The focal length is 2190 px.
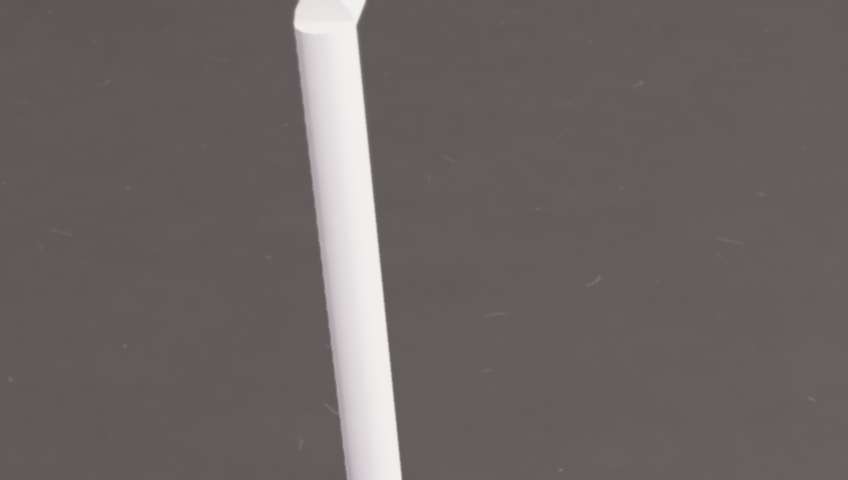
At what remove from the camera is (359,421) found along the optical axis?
471mm

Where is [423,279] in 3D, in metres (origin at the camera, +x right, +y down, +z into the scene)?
(0.000, 0.021, 1.176)

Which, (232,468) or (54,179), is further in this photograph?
(54,179)

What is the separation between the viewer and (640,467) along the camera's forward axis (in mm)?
948

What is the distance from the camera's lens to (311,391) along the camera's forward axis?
3.413 feet

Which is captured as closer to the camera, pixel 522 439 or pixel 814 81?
pixel 522 439

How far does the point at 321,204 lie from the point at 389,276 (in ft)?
2.42

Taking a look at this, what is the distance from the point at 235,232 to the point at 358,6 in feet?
2.74

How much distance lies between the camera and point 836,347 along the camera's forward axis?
1.06 metres

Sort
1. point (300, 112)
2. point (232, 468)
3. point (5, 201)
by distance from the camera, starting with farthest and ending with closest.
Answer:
point (300, 112)
point (5, 201)
point (232, 468)

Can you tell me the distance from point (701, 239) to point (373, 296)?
2.555 feet

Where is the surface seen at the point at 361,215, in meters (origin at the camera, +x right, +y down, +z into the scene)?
(-0.013, -0.005, 0.446)

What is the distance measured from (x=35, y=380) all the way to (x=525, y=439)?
0.825 ft

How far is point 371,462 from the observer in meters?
0.48

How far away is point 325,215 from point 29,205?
904 mm

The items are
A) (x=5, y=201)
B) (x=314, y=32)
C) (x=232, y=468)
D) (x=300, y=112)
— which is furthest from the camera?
(x=300, y=112)

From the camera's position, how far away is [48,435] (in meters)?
1.00

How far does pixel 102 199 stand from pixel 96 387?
11.49 inches

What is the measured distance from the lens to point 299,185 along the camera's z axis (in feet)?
4.39

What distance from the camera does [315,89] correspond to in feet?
1.41

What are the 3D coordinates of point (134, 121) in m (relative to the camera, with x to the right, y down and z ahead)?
(-0.197, -0.081, 1.486)

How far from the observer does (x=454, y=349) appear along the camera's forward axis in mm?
1082
